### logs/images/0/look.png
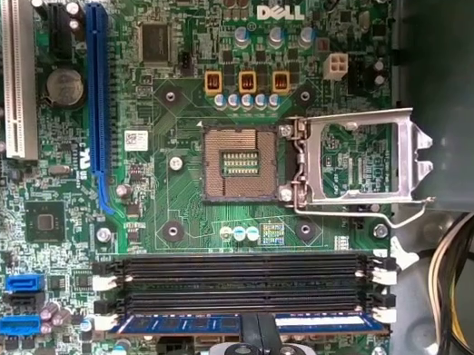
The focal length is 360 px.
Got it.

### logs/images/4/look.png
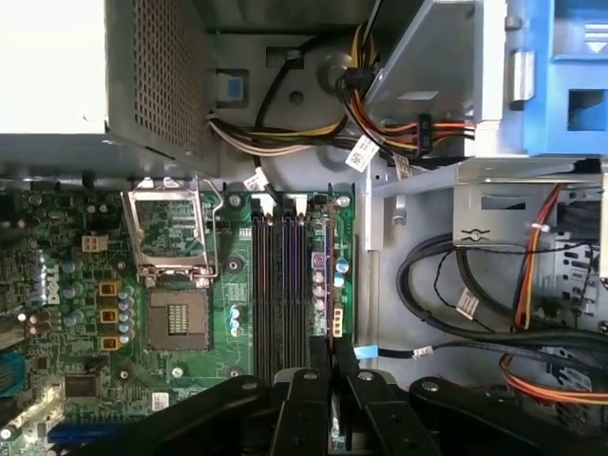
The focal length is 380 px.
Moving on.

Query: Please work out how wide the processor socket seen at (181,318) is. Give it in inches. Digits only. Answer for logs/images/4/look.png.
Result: 1.6
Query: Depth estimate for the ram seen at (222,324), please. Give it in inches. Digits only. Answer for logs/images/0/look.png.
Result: 7.3
